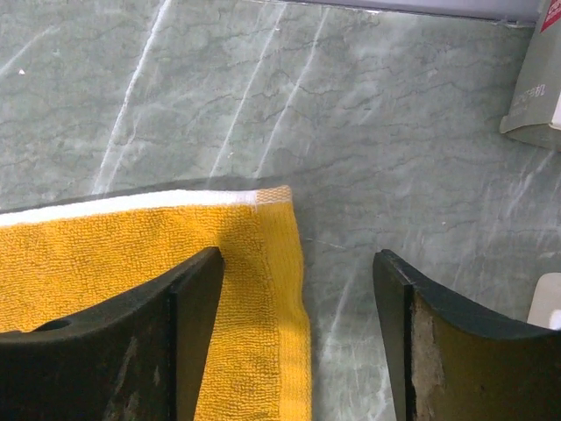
Is pixel 110,109 nearer the camera than pixel 544,144, or is it the reverse? Return JSON.
Answer: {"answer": "pixel 544,144"}
When you look at this picture and think about how far things are from the camera, which would you say is nearer, pixel 521,110 or pixel 319,379? Return JSON.
Answer: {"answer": "pixel 521,110"}
Quick one: depth of pixel 332,146? Report lengths in cm. Return JSON.
Answer: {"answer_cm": 14.9}
Please give distance of pixel 544,144 from pixel 60,181. Report lengths in cm. Return JSON.
Answer: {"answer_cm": 19.2}
